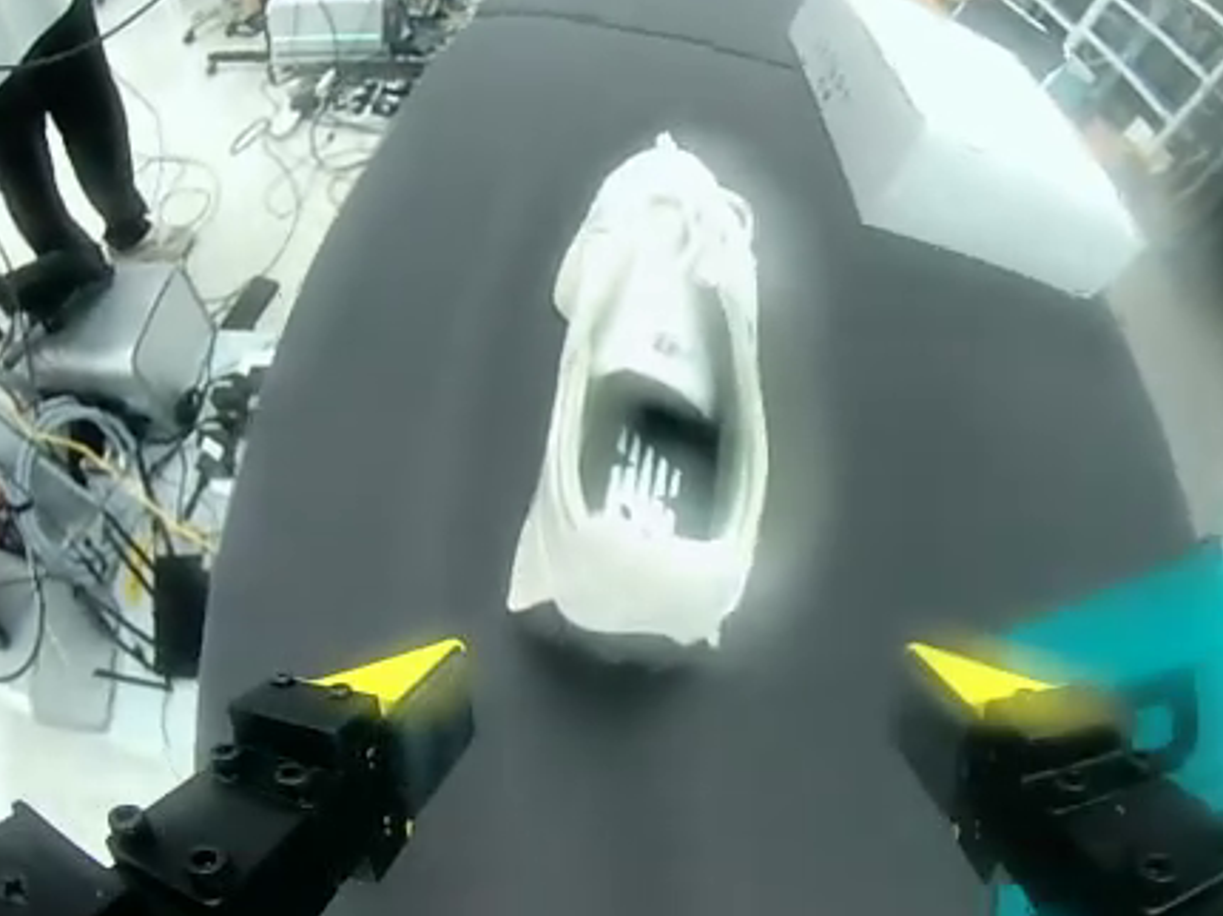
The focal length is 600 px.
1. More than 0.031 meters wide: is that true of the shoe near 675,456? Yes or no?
yes
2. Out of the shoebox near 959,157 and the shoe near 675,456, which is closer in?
shoe
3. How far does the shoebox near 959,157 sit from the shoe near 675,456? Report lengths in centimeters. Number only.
32.9
